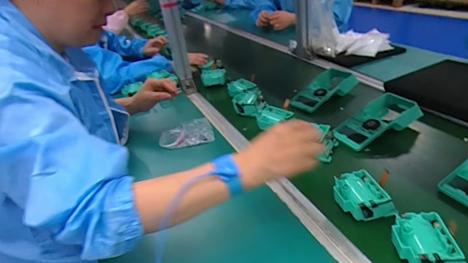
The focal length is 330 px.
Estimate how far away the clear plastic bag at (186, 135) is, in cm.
76.3
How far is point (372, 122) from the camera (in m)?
0.678
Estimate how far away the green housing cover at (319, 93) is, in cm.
89.2
